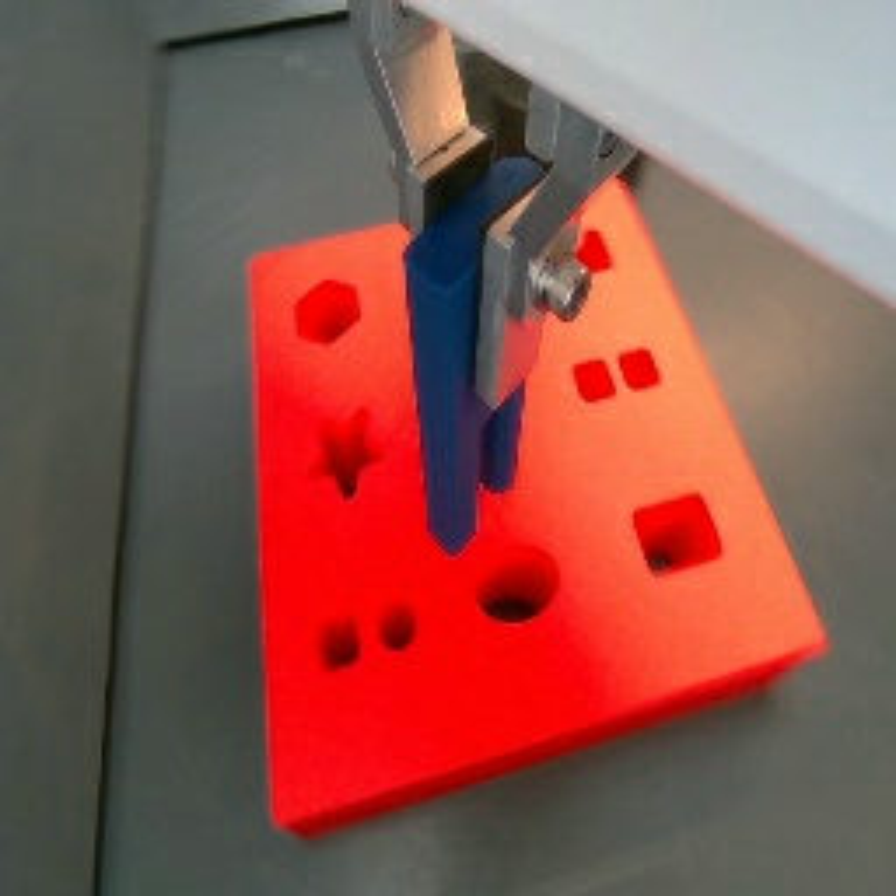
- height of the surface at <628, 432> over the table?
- Approx. 0.049 m
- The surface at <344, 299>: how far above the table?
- Approx. 0.041 m
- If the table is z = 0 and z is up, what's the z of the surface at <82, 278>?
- Approx. 0.035 m
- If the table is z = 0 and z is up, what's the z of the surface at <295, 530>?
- Approx. 0.049 m
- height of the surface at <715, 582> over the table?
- Approx. 0.049 m
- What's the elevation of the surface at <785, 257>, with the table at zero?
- Approx. 0.000 m
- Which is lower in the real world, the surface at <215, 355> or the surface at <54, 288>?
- The surface at <215, 355>
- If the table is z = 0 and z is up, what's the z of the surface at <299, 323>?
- Approx. 0.044 m
